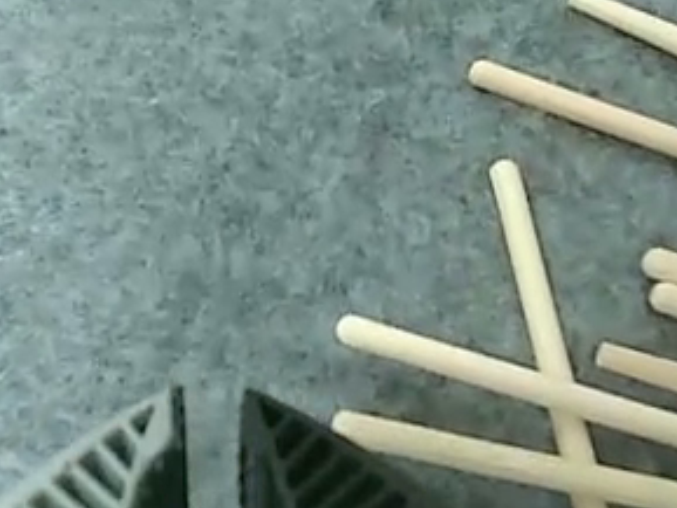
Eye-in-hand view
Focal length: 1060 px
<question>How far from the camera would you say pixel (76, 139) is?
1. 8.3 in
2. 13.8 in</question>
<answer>1</answer>
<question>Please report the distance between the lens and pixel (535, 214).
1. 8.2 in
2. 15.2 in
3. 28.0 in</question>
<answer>1</answer>
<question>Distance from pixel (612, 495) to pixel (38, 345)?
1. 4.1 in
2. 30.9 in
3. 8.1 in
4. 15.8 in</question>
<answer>1</answer>
